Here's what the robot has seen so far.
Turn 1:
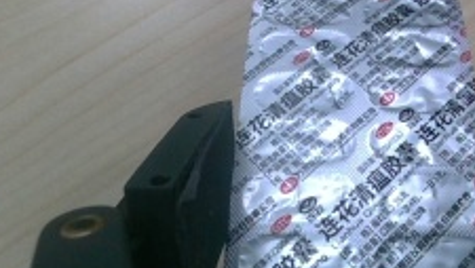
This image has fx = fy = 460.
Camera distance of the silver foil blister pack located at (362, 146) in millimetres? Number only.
95
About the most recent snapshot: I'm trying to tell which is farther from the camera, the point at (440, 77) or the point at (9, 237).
point at (9, 237)
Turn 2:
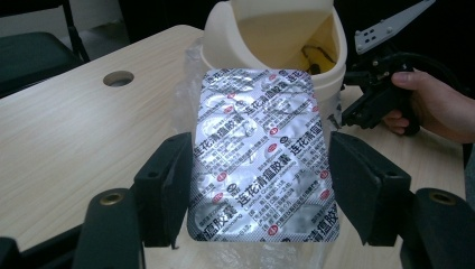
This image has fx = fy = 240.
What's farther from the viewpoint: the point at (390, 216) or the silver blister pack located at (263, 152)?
silver blister pack located at (263, 152)
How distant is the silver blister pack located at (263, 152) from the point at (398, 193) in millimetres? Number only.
50
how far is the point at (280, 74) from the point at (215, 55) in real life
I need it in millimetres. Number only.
81
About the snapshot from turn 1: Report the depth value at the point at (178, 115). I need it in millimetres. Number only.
154
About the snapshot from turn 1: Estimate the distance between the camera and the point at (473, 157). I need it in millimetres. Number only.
90
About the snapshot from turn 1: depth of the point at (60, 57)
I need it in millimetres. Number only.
170
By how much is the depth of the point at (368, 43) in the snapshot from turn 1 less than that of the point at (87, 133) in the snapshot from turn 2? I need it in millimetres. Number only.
214
